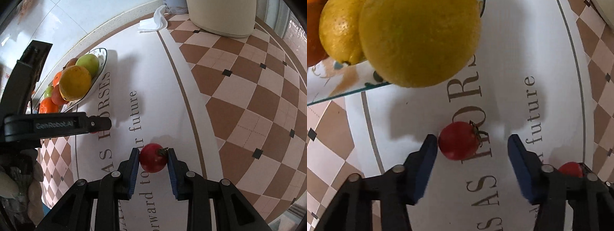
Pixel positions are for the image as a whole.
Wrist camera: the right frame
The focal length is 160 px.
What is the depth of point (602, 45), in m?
0.17
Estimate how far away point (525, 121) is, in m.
0.14
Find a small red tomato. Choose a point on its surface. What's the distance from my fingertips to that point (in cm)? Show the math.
Where the fingertips would meet: pixel (471, 136), depth: about 13.1 cm
Small red tomato: pixel (458, 143), depth: about 10.7 cm
Ahead = object depth - fingertip depth = 10.7 - 13.1 = -2.4 cm
Right of the fingertips: about -0.9 cm
Down from the fingertips: about -0.1 cm
Straight-line distance = sqrt(ahead^2 + right^2 + down^2) = sqrt((-2.4)^2 + (-0.9)^2 + (-0.1)^2) = 2.6 cm
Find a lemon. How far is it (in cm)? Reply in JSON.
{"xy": [342, 24], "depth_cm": 6.1}
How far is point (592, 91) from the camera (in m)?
0.16
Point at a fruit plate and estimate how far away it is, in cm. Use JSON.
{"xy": [340, 87], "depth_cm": 9.1}
